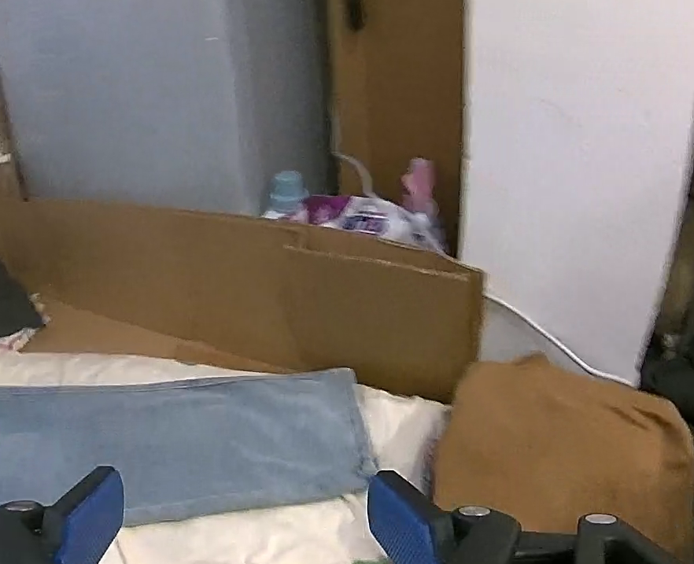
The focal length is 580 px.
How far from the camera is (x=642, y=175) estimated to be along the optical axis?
54.0 cm

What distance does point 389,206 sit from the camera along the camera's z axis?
2.453 feet

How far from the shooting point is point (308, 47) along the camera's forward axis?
91.8 centimetres

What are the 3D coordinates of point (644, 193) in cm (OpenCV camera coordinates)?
(31.0, -9.5, 54.9)

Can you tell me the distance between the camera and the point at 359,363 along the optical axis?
29.95 inches

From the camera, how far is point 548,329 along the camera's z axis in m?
0.660

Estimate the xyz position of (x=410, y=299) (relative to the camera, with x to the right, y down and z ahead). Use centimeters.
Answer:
(7.3, 1.9, 66.9)

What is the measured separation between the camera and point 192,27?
0.705 metres

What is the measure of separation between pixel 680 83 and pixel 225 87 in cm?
55.3

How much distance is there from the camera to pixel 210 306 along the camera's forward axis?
84.4 centimetres

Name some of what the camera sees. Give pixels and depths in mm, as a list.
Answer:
- brown cushion (562,438): 527 mm
- grey appliance (153,29): 721 mm

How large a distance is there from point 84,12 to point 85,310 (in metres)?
0.529

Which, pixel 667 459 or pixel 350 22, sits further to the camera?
pixel 350 22

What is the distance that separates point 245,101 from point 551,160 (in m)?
0.425

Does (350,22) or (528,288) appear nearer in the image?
(528,288)

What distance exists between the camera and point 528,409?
0.558 meters

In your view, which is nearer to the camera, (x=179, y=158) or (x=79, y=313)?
(x=179, y=158)

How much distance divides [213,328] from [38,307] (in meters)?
0.393
